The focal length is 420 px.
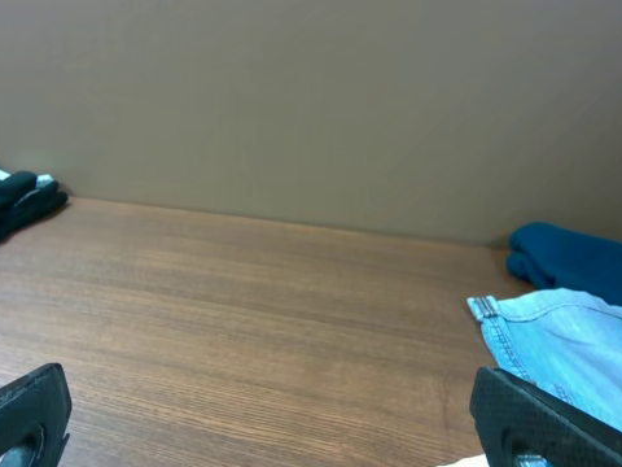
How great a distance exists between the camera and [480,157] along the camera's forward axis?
56.7cm

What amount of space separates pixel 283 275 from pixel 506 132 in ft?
1.097

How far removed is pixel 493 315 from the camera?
0.448 metres

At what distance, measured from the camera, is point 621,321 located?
430 millimetres

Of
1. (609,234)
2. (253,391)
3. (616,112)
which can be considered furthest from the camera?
(609,234)

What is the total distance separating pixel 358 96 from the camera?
0.551 meters

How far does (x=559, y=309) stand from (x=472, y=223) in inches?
7.56

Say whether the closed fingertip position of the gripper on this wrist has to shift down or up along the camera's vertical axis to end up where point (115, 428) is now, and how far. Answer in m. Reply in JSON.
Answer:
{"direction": "down", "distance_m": 0.106}

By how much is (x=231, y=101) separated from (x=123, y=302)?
0.308m

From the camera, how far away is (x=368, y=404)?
338 mm

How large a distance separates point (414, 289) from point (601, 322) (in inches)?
7.04

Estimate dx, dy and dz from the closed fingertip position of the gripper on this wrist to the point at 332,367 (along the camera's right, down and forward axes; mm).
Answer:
(25, 83, 276)

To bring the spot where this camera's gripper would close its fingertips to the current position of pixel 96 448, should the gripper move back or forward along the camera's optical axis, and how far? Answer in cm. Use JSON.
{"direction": "forward", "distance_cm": 18.3}

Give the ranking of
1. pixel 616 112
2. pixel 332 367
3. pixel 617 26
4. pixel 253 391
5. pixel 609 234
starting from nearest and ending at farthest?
pixel 253 391 < pixel 332 367 < pixel 617 26 < pixel 616 112 < pixel 609 234

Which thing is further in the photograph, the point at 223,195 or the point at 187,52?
the point at 223,195

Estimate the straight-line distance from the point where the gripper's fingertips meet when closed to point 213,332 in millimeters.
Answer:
323

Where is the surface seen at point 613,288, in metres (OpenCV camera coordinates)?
(0.329, 0.060, 0.480)

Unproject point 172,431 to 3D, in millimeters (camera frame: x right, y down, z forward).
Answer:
(-100, 142, 295)

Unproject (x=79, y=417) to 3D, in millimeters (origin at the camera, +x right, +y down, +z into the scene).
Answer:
(-171, 136, 298)

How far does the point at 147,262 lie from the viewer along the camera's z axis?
19.96 inches

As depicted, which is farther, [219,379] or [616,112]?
[616,112]

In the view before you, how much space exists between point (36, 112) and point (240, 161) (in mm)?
335

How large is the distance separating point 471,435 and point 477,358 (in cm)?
9.4

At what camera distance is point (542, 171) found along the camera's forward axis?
0.565 m

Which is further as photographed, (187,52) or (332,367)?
(187,52)

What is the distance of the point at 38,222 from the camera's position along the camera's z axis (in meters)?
0.586

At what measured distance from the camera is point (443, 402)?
346 millimetres
